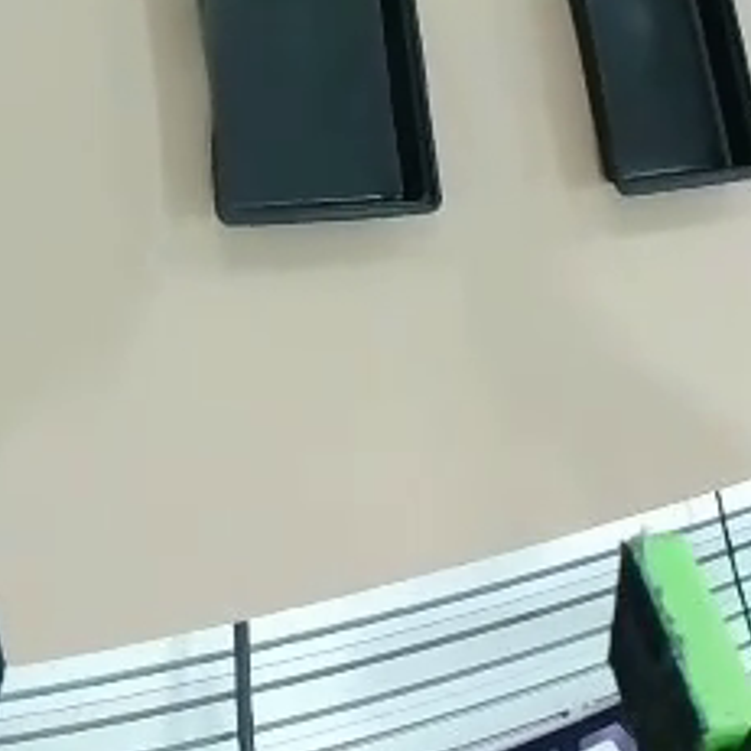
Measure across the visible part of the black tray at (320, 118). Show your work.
Physical size ~ 13.0 cm
Edges: (209, 68), (420, 50)
Size in pixels = sqrt((420 - 209)**2 + (68 - 50)**2) = 212 px
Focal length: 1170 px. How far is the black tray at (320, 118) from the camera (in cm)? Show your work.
Depth = focal length * physical size / size in pixels = 1170 * 13.0 / 212 = 71.7 cm
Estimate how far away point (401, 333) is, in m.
0.702
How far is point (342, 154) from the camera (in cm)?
70.3
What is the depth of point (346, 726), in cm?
79.6
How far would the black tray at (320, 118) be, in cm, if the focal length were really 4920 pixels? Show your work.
Depth = focal length * physical size / size in pixels = 4920 * 13.0 / 212 = 301.7 cm
